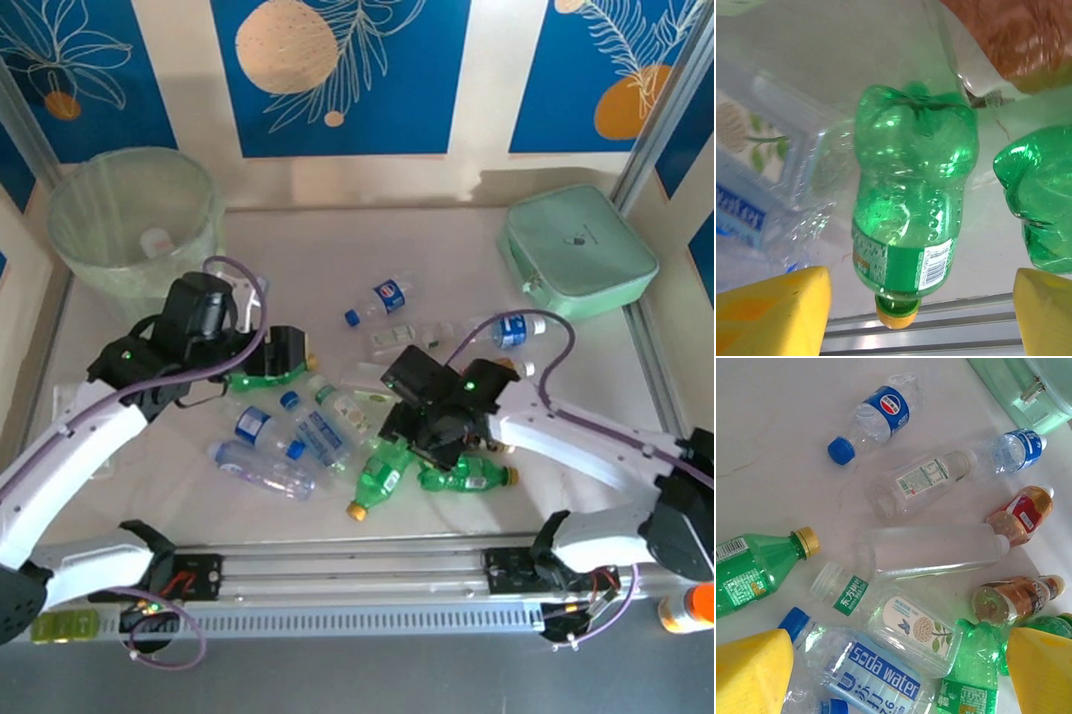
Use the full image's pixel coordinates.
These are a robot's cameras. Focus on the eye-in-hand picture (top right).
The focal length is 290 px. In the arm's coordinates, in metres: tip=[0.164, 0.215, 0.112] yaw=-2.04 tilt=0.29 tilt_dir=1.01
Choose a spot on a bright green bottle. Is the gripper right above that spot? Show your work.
Bright green bottle: at (911, 200)
Where the gripper would land: (954, 204)
Gap right in the picture: about -0.019 m
Gap up in the picture: about 0.004 m
Picture right, in the arm's axes = (cos(yaw), sin(yaw)) = (cos(-2.04), sin(-2.04)) = (-0.452, -0.892)
Picture up, in the arm's axes = (-sin(yaw), cos(yaw)) = (0.892, -0.452)
Move = gap right * picture right + gap up * picture up = -0.019 * (-0.452, -0.892) + 0.004 * (0.892, -0.452) = (0.012, 0.015) m
Target = tip + move = (0.164, 0.215) + (0.012, 0.015) = (0.176, 0.230) m
Distance to move = sqrt(0.012^2 + 0.015^2) = 0.019 m
Lined up (within 0.02 m)? 0.019 < 0.02, so yes
